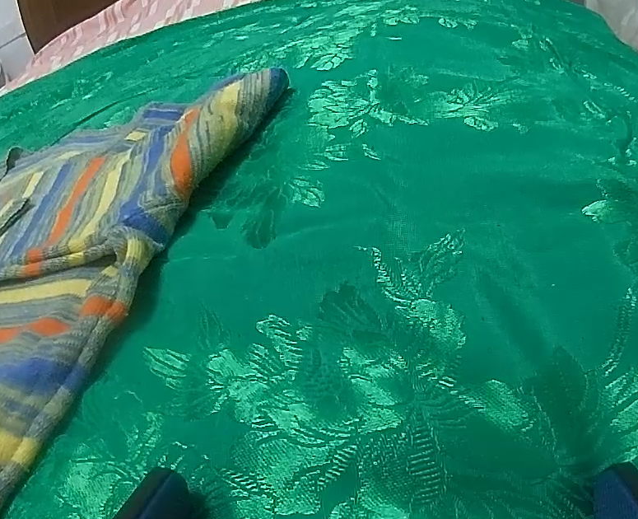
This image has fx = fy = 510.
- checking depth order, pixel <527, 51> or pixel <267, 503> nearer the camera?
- Pixel <267, 503>.
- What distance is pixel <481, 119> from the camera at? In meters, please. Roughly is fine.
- 0.21 metres.
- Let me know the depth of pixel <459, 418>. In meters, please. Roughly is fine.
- 0.10 metres.
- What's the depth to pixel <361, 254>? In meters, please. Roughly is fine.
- 0.15 metres.
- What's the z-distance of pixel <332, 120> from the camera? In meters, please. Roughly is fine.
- 0.24 metres.
